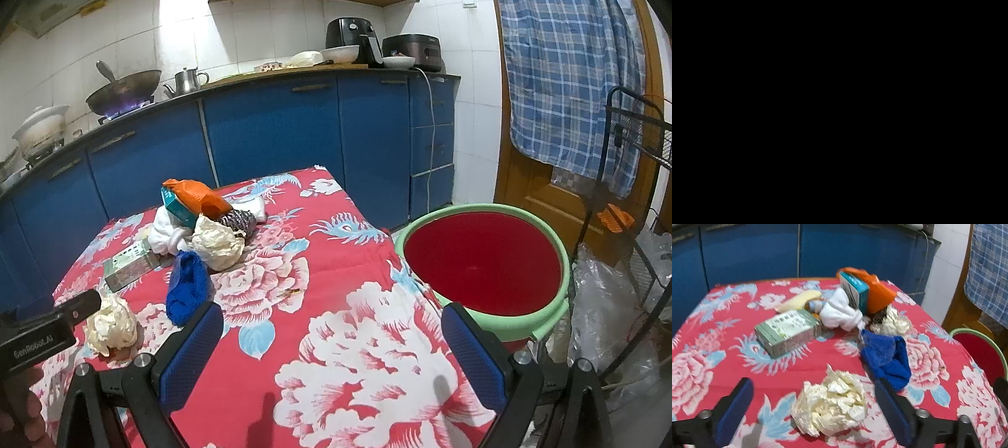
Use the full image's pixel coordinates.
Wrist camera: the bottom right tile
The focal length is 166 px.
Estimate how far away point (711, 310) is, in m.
0.320
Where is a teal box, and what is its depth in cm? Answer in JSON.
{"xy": [854, 289], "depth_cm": 22.7}
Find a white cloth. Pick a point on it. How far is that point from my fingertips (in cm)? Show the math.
Where the fingertips would meet: pixel (815, 376), depth ≈ 13.1 cm
White cloth: pixel (840, 314), depth ≈ 23.8 cm
Ahead = object depth − fingertip depth = 23.8 − 13.1 = 10.7 cm
Right of the fingertips ≈ 3.7 cm
Down from the fingertips ≈ -6.3 cm
Distance = √(ahead² + right² + down²) = √(10.7² + 3.7² + (-6.3)²) = 13.0 cm
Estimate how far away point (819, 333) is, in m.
0.257
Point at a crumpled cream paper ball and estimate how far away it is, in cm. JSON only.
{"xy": [831, 403], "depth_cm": 12.9}
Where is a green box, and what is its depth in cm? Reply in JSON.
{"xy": [788, 332], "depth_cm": 22.6}
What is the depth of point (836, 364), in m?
0.217
